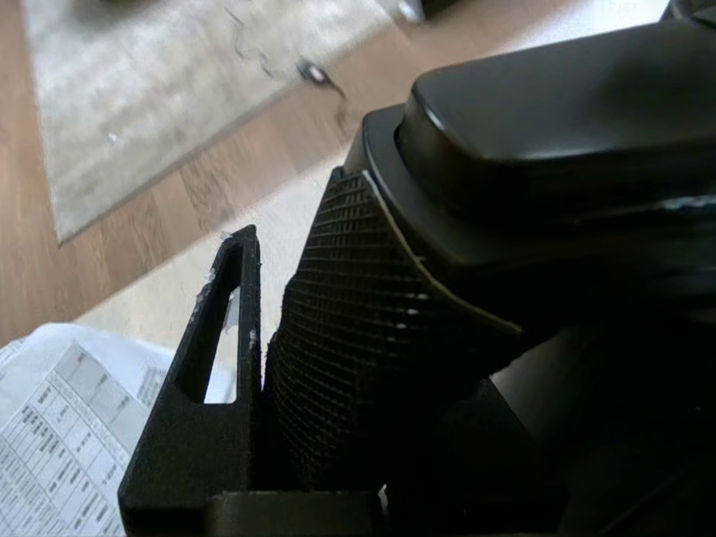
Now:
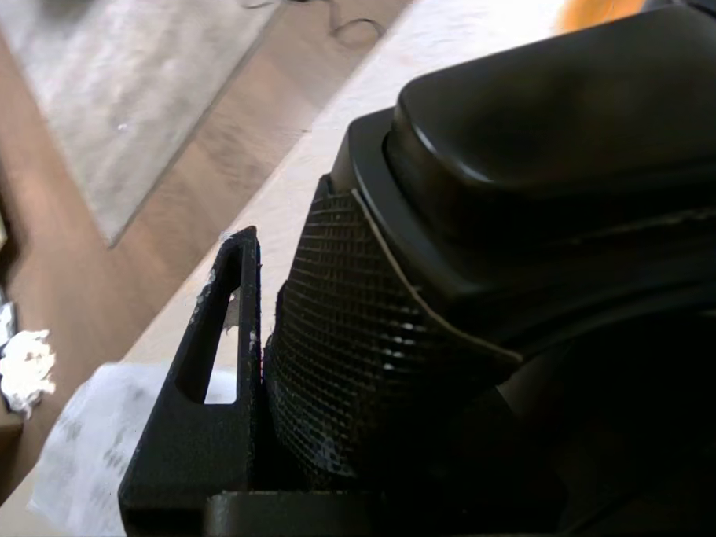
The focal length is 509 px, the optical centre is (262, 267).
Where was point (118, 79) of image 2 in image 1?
[124, 94]
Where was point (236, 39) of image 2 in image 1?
[247, 95]
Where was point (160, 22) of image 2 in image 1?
[182, 58]
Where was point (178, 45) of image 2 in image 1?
[192, 83]
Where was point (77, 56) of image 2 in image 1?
[91, 60]
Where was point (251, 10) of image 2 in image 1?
[269, 76]
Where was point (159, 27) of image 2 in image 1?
[179, 62]
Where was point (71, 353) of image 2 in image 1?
out of view
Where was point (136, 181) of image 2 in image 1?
[108, 190]
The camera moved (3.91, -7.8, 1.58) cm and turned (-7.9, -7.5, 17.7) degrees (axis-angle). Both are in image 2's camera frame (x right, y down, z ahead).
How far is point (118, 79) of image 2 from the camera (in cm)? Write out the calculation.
Match in image 1: (124, 94)
Lens distortion: small
Corrected for the turn = (124, 94) rotated by (7.9, 7.5, -17.7) degrees = (130, 62)
Parallax in y = 62 - 79 = -17 px
Pixels from centre = 62 - 267 = -205 px
Depth = (focal length * move down - pixels from centre * move ahead) / parallax = (509 * (-7.8) - (-205) * 1.58) / (-17) = (-3970.2 - (-323.9)) / (-17) = -3646.3 / (-17) = 214.5 cm
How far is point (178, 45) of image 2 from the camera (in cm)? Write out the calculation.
Match in image 1: (192, 83)
Lens distortion: small
Corrected for the turn = (192, 83) rotated by (7.9, 7.5, -17.7) degrees = (190, 26)
Parallax in y = 26 - 45 = -19 px
Pixels from centre = 26 - 267 = -241 px
Depth = (focal length * move down - pixels from centre * move ahead) / parallax = (509 * (-7.8) - (-241) * 1.58) / (-19) = (-3970.2 - (-380.78)) / (-19) = -3589.42 / (-19) = 188.9 cm
